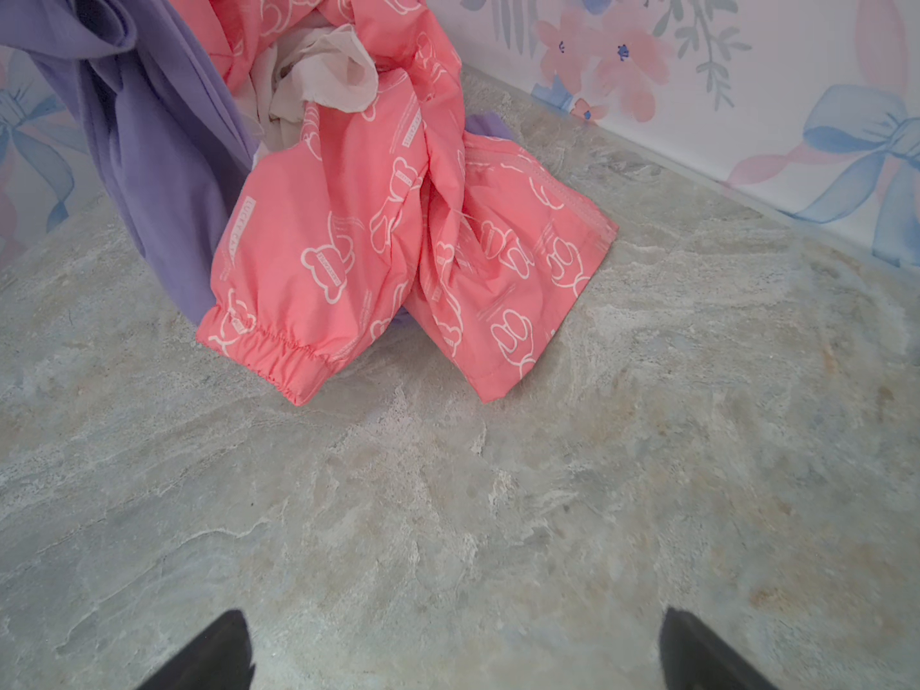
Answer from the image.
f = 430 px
which way to nudge the arm for the cloth at <122, 60>, left or right

That's left.

For the cloth at <122, 60>, give the up-or-down offset from the gripper's boresight in the wrist image. (in cm)

Moving 12.8 centimetres up aligns it.

What's the approach distance from the fingertips to the cloth at <122, 60>, in cm?

21.1 centimetres along the approach axis.

